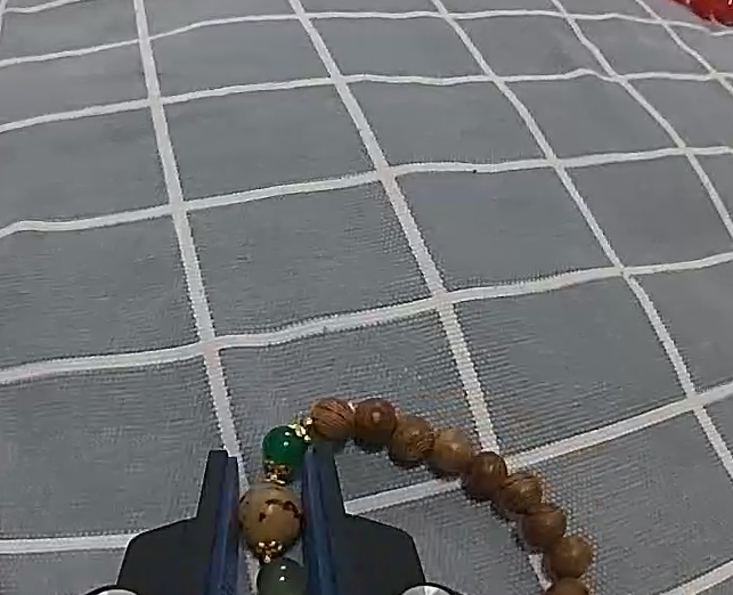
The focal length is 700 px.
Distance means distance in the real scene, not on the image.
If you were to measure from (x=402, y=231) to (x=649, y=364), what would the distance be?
0.063 metres

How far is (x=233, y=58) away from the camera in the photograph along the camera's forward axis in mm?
190

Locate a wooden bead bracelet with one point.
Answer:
[483, 480]

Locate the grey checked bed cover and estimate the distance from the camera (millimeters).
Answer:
(67, 155), 161 millimeters

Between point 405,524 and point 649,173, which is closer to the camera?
point 405,524

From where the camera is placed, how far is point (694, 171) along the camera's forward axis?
193mm

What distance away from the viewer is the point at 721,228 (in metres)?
0.180

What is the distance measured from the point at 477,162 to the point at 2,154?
0.122 metres

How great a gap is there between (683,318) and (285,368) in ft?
0.313

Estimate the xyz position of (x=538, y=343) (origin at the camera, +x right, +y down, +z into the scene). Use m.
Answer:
(0.037, 0.010, 0.146)

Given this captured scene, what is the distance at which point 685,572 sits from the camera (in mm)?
118

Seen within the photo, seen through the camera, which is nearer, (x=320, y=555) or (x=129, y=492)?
(x=320, y=555)

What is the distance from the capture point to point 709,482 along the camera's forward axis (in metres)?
0.130

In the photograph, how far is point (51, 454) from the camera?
119mm

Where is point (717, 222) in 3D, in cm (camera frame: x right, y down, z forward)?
(10.1, -2.1, 18.1)

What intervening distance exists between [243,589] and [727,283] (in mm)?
140

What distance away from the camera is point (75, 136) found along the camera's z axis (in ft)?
0.543

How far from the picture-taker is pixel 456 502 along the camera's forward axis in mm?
124

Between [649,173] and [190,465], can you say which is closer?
[190,465]
